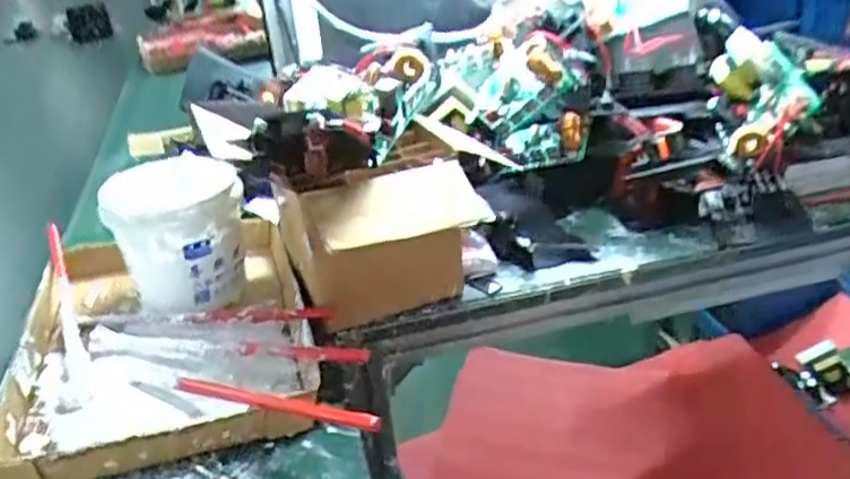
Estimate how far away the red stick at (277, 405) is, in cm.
49.7
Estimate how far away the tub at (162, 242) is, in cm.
66.4
